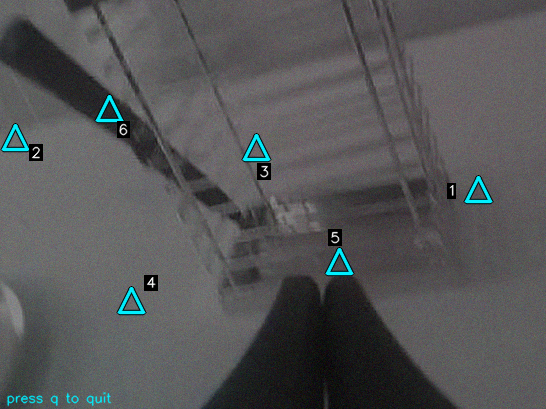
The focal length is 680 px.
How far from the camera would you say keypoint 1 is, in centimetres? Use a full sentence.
The depth of keypoint 1 is 47.1 cm.
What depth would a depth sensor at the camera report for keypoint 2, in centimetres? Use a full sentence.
The distance between the lens and keypoint 2 is 86.0 cm.
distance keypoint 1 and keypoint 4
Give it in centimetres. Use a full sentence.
Keypoint 1 and keypoint 4 sit about 25.3 cm from each other.
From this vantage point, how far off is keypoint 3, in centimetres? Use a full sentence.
Seen from the camera, keypoint 3 lies at a depth of 62.5 cm.
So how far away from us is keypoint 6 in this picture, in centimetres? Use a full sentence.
Measured from the camera, keypoint 6 is 36.1 cm away.
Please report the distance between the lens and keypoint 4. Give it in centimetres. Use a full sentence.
The camera sees keypoint 4 at a depth of 49.1 cm.
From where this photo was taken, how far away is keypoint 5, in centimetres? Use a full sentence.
Relative to the camera, keypoint 5 sits at a depth of 44.9 cm.
